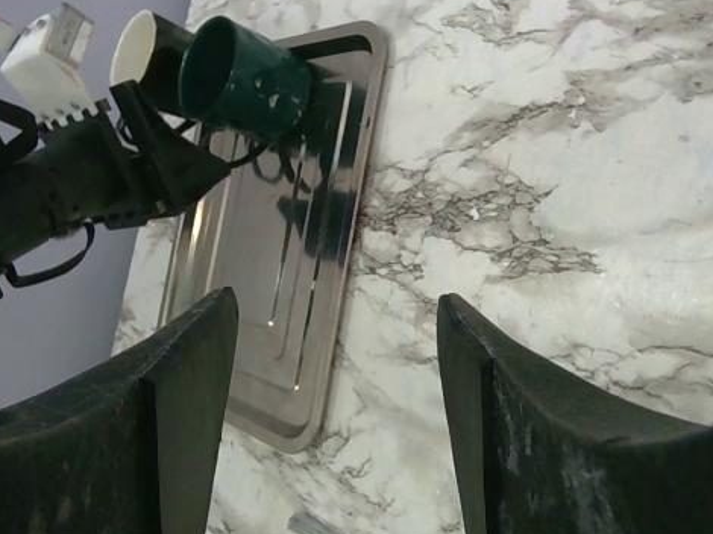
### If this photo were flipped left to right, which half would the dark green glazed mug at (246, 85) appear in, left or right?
right

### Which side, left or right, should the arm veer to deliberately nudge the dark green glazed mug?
left

